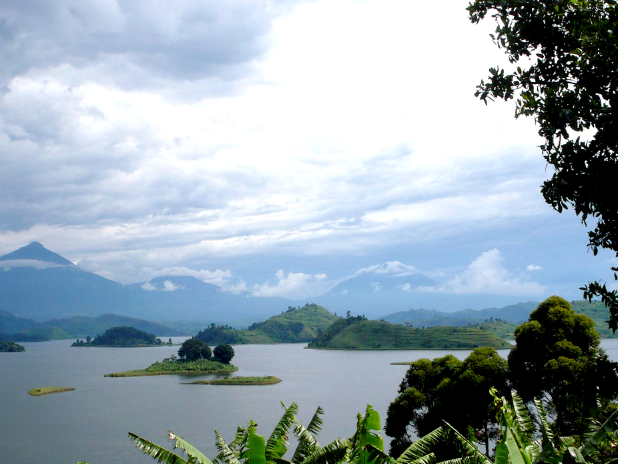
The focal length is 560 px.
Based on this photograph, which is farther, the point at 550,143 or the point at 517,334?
the point at 517,334

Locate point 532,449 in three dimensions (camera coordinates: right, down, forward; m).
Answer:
(2.92, 2.85, 7.25)

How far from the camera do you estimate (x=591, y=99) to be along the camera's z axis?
6830 mm

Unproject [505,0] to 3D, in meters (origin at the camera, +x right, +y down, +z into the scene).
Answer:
(2.64, -3.11, 7.82)

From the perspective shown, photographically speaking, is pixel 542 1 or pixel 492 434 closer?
pixel 542 1

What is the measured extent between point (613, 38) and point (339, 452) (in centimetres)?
597

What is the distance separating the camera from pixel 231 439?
38533mm

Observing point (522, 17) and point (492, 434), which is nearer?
point (522, 17)

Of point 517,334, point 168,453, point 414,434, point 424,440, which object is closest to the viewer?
point 168,453

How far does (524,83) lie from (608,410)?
1504 cm

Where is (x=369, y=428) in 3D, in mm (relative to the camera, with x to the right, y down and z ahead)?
(821, 2693, 7482)

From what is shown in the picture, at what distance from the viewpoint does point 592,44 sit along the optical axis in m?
6.50

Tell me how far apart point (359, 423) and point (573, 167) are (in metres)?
4.36

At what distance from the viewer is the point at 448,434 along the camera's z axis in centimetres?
897

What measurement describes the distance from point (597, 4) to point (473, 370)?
1938 centimetres

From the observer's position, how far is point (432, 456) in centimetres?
953

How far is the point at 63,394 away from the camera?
68348mm

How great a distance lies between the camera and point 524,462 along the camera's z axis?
691cm

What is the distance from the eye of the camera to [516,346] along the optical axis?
23.9 m

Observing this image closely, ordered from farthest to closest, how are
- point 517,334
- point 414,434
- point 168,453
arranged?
point 414,434 → point 517,334 → point 168,453

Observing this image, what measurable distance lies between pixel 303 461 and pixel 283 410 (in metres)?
49.5

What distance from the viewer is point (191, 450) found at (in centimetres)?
760

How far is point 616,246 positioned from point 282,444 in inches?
208
